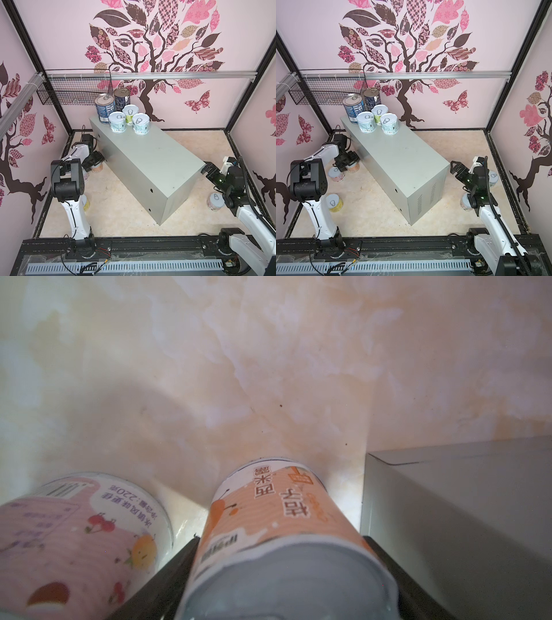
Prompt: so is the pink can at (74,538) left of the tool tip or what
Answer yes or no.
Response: yes

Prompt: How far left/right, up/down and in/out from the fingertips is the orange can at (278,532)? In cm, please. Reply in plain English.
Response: Approximately 0.0 cm to the right, 3.9 cm up and 2.2 cm back.

